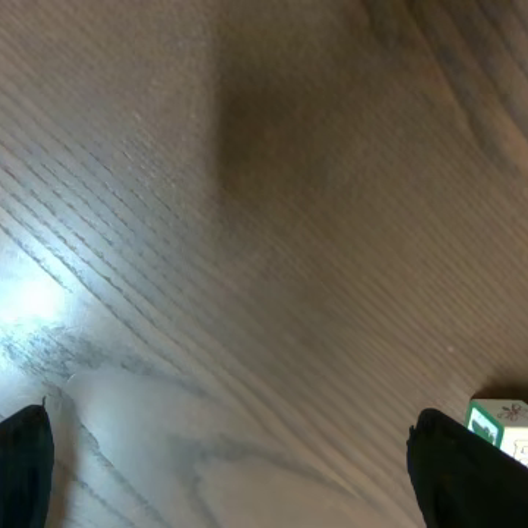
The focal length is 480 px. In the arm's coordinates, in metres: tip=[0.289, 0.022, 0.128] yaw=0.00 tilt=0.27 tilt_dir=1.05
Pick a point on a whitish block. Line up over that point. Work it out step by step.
Whitish block: at (503, 420)
Spot straight below the gripper: (191, 271)
Offset right in the picture ≈ 0.158 m
Offset up in the picture ≈ -0.077 m
Picture right, in the arm's axes = (cos(yaw), sin(yaw)) = (cos(0.00), sin(0.00)) = (1.000, 0.000)
Picture up, in the arm's axes = (-sin(yaw), cos(yaw)) = (0.000, 1.000)
Move = offset right × picture right + offset up × picture up = 0.158 × (1.000, 0.000) + (-0.077) × (0.000, 1.000) = (0.158, -0.077) m
Target = tip + move = (0.289, 0.022) + (0.158, -0.077) = (0.447, -0.055) m
Distance to move = √(0.158² + (-0.077)²) = 0.176 m
Lined up before moving (within 0.02 m)? 0.176 ≥ 0.02, so no
